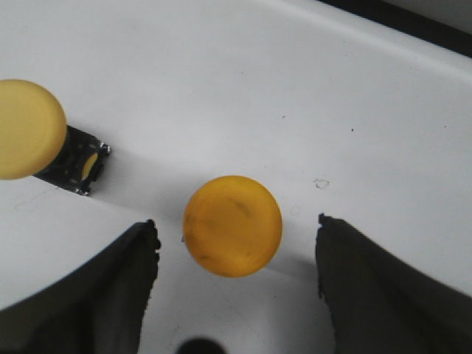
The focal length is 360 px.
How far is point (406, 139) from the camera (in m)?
0.23
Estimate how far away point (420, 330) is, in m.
0.07
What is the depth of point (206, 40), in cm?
22.9
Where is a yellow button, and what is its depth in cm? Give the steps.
Pixel: (33, 125)
Opposite edges: (33, 83), (33, 173)
Size in the image = 173 - 83 = 90 px
True size: about 3.4 cm
Depth = focal length * true size / size in the image = 360 * 3.4 / 90 = 13.6 cm
